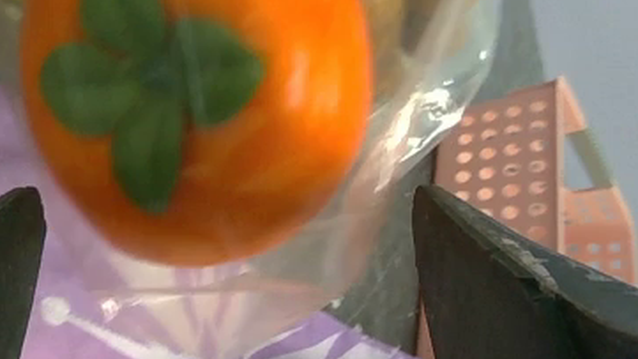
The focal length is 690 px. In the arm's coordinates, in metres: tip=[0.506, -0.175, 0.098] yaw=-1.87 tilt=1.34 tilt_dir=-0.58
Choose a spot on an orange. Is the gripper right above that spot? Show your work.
Orange: at (234, 117)
Going straight down, the gripper lands at: (224, 201)
Error right in the picture ~ -0.023 m
Error up in the picture ~ 0.007 m
Picture right, in the arm's axes = (cos(yaw), sin(yaw)) = (cos(-1.87), sin(-1.87)) = (-0.295, -0.956)
Picture up, in the arm's axes = (-sin(yaw), cos(yaw)) = (0.956, -0.295)
Move = error right * picture right + error up * picture up = -0.023 * (-0.295, -0.956) + 0.007 * (0.956, -0.295) = (0.013, 0.020) m
Goal = tip + move = (0.506, -0.175) + (0.013, 0.020) = (0.519, -0.155) m
Length of the move = sqrt(0.013**2 + 0.020**2) = 0.024 m
Lined up (within 0.02 m)? 0.024 >= 0.02, so no
